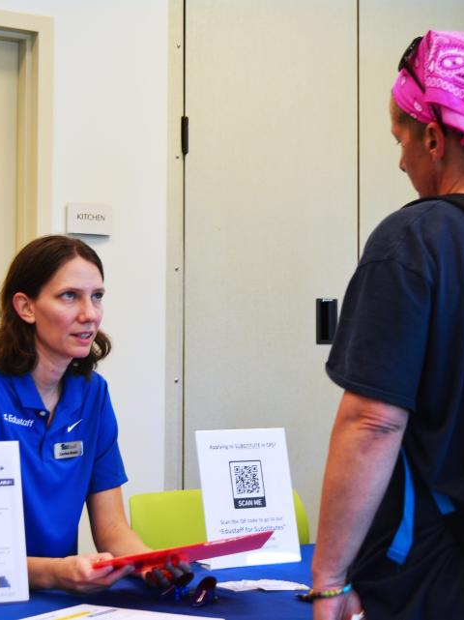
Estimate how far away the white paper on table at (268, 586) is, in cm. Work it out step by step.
Endpoints: (217, 586), (306, 584)
Physical span ≈ 19.2 cm
Apparent span = √((306 − 217)² + (586 − 584)²) = 89 px
Focal length ≈ 910 px
Depth = focal length × physical span ÷ apparent span = 910 × 19.2 ÷ 89 = 196.3 cm
